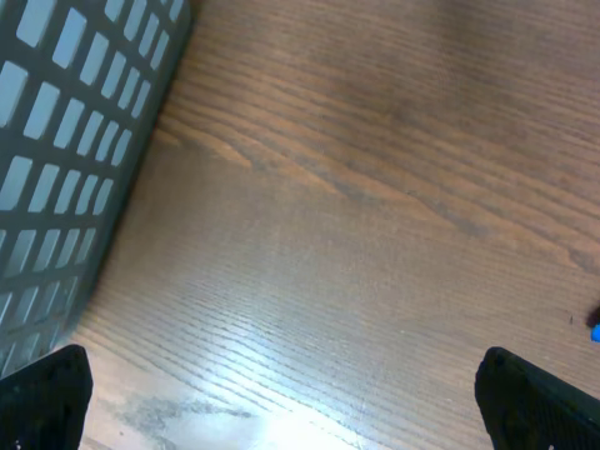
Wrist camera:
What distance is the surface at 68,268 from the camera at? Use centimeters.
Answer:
approx. 28.3 centimeters
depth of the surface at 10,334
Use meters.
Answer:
approx. 0.241 meters
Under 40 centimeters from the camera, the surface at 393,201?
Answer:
yep
